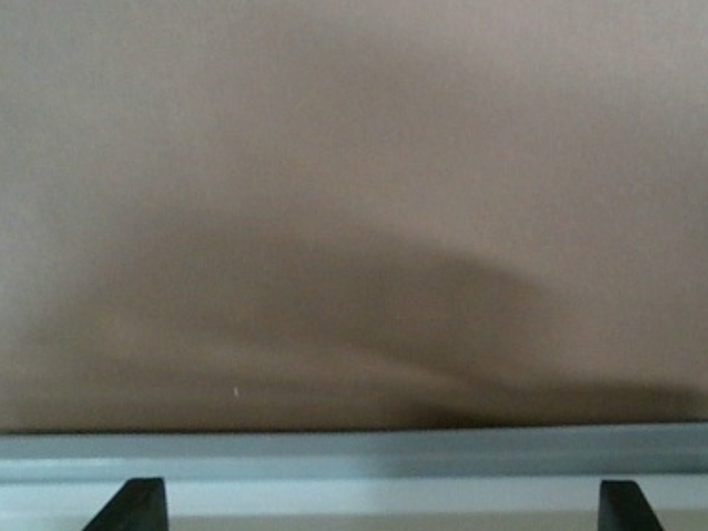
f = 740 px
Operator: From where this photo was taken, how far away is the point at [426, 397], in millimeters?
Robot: 218
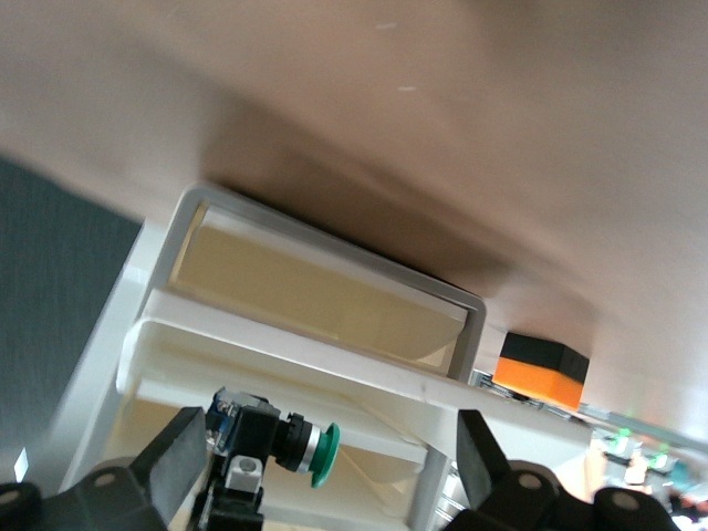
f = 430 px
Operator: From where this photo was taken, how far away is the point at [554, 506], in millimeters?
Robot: 98
